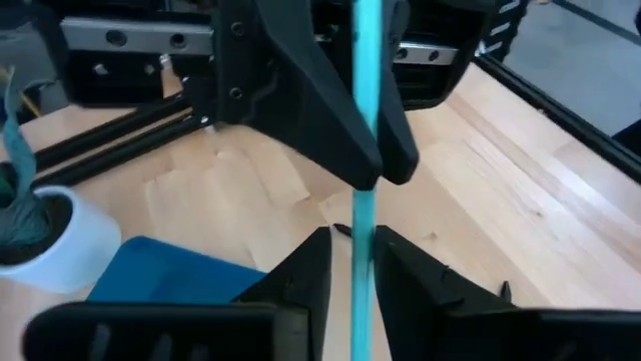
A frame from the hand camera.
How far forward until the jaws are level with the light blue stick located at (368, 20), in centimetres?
0.6 cm.
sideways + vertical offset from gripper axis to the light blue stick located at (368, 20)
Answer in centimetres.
Right 0.3 cm / up 6.8 cm.
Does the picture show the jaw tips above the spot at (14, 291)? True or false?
True.
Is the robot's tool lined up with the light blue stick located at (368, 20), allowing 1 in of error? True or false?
False.
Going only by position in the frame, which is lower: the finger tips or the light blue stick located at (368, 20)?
The finger tips.
